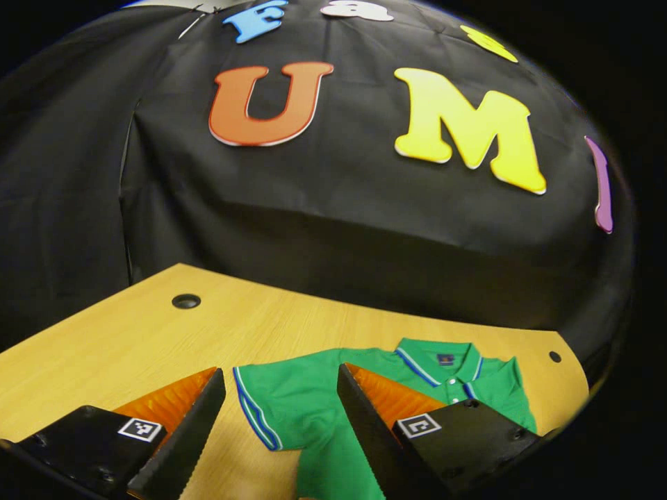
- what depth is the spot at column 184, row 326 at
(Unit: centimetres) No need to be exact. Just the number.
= 27
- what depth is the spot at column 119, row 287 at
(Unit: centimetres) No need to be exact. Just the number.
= 43
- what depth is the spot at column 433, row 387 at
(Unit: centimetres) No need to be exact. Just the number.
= 23
